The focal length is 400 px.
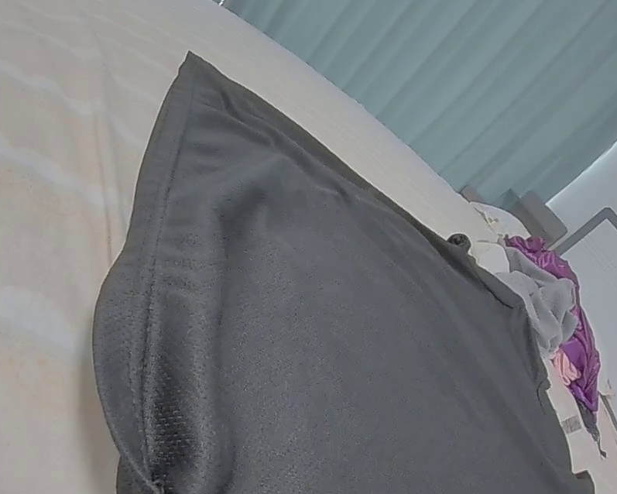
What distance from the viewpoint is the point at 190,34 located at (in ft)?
1.761

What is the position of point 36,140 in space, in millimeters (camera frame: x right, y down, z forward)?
(-126, -59, 166)

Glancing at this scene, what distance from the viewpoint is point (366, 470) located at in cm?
16.5

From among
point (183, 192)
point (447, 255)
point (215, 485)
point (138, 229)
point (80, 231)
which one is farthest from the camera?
point (447, 255)

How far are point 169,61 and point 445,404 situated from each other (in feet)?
1.251

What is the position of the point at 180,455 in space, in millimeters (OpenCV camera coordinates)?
(-34, 59, 100)

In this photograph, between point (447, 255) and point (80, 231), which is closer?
point (80, 231)

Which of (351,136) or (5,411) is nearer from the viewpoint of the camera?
(5,411)

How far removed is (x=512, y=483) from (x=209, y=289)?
0.270 m

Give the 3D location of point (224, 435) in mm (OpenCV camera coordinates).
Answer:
(-25, 62, 122)

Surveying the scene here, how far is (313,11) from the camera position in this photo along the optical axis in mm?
1546

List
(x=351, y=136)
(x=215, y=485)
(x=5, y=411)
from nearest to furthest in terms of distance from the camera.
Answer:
(x=5, y=411) < (x=215, y=485) < (x=351, y=136)

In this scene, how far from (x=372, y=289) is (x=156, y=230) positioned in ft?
0.533

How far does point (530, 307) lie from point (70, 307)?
698 millimetres

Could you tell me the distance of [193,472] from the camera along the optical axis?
9.8cm

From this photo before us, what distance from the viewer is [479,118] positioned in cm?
183.5

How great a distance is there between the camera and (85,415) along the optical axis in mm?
98

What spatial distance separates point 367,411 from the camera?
19.2 cm

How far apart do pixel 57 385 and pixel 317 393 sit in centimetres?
11.2

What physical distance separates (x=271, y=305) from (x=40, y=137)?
5.61 inches

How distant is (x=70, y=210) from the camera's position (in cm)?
15.0

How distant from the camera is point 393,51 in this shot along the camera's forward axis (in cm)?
165.3

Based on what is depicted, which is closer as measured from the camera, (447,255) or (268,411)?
(268,411)
